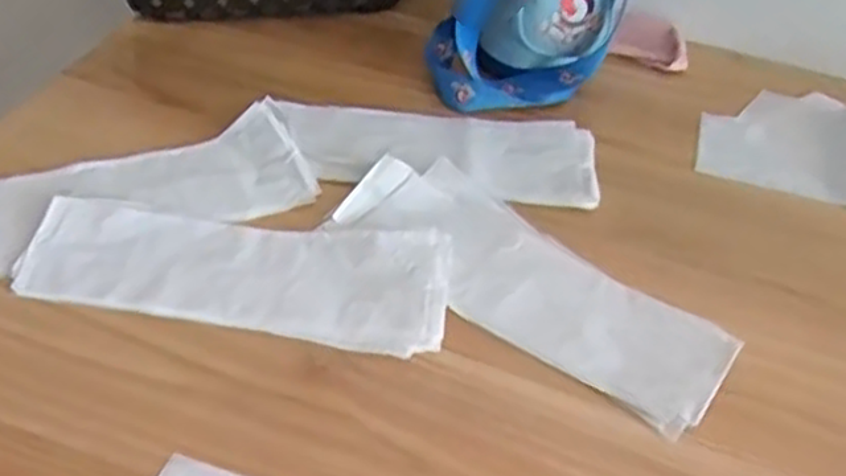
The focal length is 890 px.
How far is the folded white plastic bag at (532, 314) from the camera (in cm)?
57.8
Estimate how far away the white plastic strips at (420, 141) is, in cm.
66.8
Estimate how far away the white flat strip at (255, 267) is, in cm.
56.6
